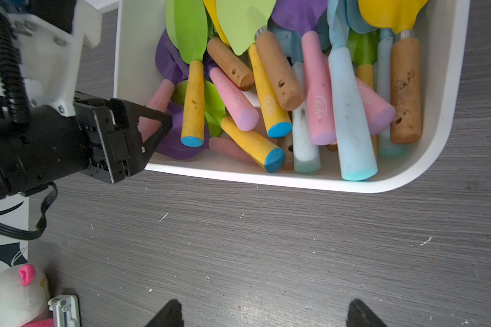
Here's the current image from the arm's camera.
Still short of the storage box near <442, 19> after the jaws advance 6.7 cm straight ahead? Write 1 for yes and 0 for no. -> 1
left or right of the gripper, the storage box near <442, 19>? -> Right.
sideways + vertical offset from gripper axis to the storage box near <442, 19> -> Right: 12.4 cm, up: 11.5 cm.
